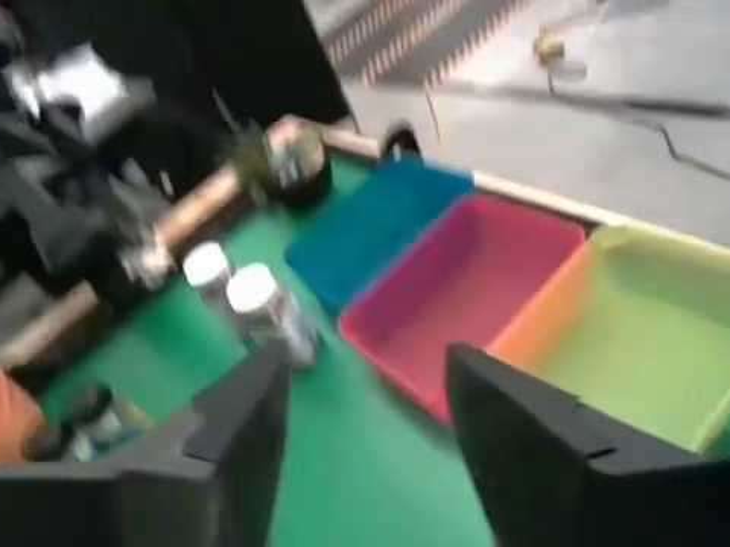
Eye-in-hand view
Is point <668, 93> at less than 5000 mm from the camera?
yes
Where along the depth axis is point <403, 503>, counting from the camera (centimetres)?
37.6 cm
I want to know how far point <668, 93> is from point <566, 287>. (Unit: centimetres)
196.3 cm
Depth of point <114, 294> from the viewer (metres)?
0.665 m
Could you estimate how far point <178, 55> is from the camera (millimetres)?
1898 mm
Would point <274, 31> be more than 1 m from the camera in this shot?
yes
